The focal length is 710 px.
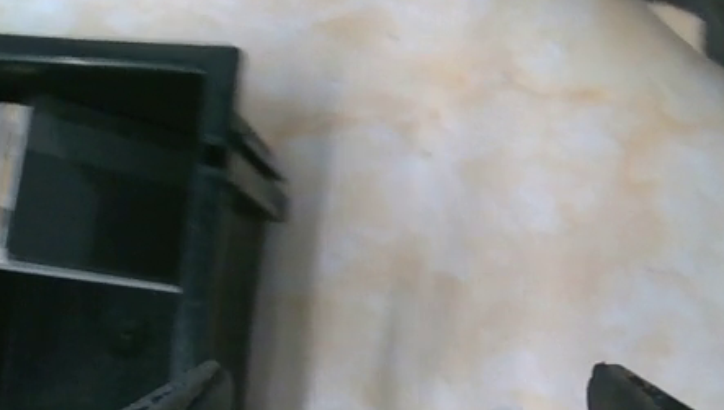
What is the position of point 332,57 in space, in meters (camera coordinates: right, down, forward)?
(-0.011, -0.060, 0.305)

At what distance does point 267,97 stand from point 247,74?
1.3cm

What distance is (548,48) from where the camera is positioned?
292 mm

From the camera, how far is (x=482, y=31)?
0.977 feet

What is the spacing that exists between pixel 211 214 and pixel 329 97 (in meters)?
0.10

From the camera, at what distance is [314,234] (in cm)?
28.8

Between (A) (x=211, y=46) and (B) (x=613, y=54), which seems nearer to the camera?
(A) (x=211, y=46)

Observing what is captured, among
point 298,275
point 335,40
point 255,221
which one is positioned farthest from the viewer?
point 335,40

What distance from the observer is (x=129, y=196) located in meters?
0.26

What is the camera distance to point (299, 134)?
0.982 ft

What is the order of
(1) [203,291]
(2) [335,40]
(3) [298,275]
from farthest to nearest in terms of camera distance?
1. (2) [335,40]
2. (3) [298,275]
3. (1) [203,291]

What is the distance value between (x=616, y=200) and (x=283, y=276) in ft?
0.45

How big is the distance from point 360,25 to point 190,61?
4.02 inches

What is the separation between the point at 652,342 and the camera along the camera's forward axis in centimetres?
25.8

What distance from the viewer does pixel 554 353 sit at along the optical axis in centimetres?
26.3

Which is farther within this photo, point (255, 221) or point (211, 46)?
point (255, 221)

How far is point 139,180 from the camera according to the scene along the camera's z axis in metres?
0.26

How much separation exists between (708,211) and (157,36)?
9.43 inches

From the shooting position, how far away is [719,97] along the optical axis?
276mm

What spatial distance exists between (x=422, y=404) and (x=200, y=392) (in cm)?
15.6

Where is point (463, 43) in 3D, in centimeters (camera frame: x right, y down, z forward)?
(4.2, -6.6, 29.8)

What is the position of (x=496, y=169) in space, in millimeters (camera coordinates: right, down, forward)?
(54, -14, 284)
